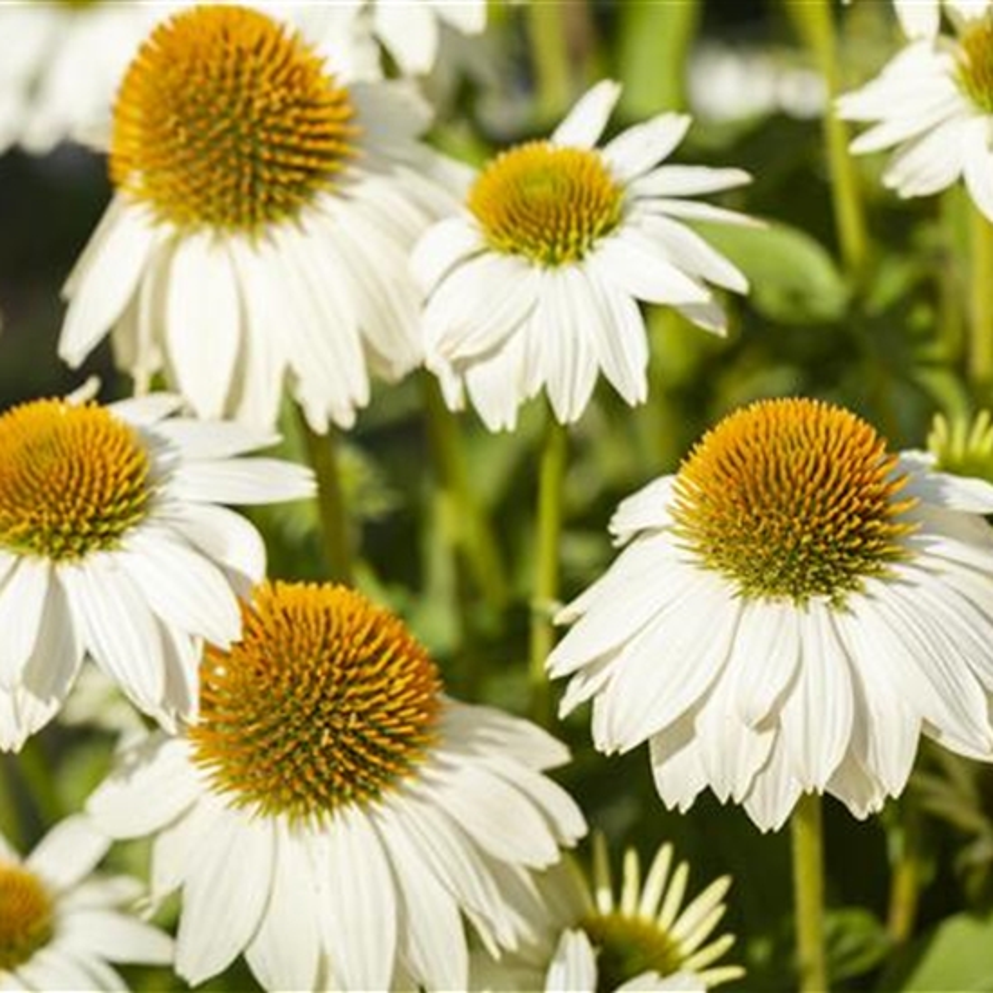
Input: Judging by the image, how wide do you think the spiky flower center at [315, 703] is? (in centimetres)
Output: Roughly 3.8 cm.
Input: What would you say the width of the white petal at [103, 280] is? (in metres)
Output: Somewhere near 0.011 m.
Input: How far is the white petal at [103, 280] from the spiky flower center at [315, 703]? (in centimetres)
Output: They're about 10.5 cm apart.
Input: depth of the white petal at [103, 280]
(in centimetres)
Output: Around 56.2 cm.
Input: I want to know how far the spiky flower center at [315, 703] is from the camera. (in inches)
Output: Around 19.4 in.
